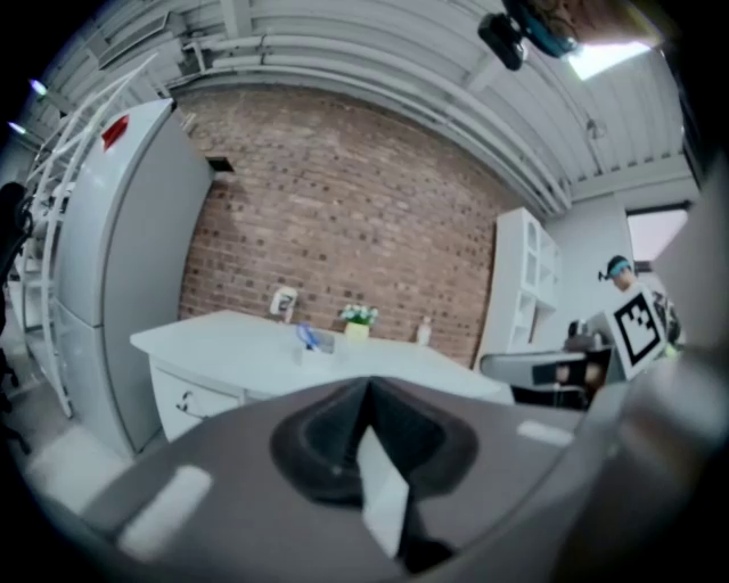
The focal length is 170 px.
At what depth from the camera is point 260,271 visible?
0.839m

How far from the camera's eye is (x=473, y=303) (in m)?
1.229

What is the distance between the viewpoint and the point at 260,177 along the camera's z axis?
80.7 cm

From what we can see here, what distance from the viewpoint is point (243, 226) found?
0.801 m

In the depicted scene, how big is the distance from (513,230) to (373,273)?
1.194 metres

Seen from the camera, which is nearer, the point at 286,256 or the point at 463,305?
the point at 286,256

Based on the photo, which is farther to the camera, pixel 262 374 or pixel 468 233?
pixel 468 233

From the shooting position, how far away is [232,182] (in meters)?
0.764

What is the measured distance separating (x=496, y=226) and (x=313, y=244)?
1575mm

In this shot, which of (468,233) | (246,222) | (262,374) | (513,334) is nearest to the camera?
(262,374)

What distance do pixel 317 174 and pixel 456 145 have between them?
132.5 cm

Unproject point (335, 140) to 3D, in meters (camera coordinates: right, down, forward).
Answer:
(-0.197, -1.001, 0.910)

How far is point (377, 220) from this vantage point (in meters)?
1.000

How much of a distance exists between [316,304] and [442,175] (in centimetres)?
132.9

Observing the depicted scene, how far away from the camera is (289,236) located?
0.873 meters

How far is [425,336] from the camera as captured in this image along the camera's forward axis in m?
0.999

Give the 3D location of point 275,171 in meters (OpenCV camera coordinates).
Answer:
(-0.535, -0.717, 0.827)

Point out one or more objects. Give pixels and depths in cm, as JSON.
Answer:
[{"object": "scissors", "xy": [304, 337], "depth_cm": 46.4}, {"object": "table", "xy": [227, 342], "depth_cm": 44.5}]
